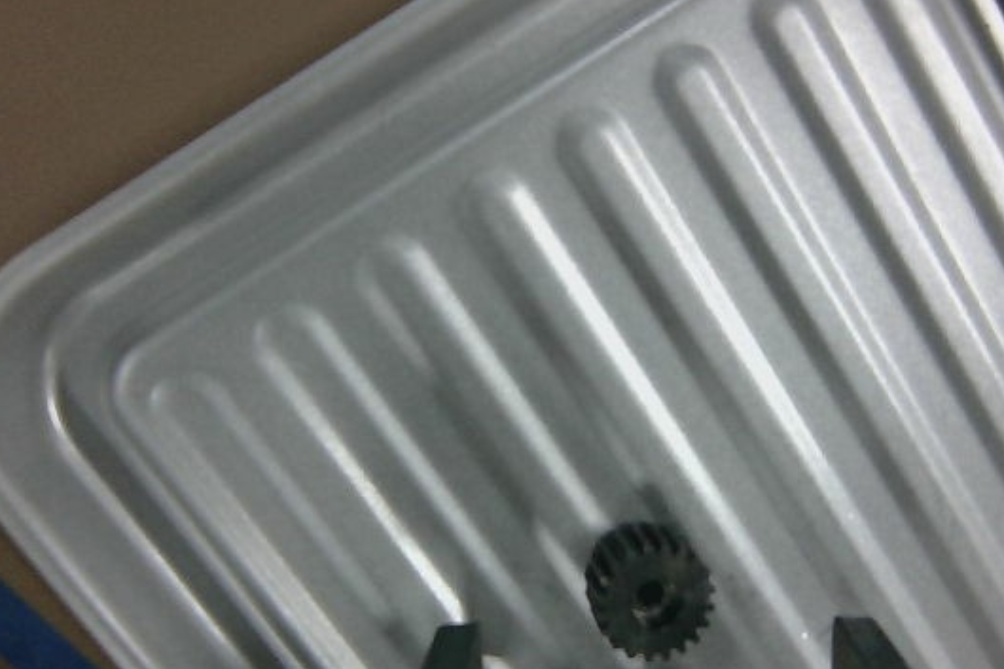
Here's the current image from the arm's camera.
Q1. To pick up the gear @ x=646, y=580, how wide is it across?
A1. 0.8 inches

Q2. Along the viewing direction, how far away is the gear @ x=646, y=580?
A2. 6.0 inches

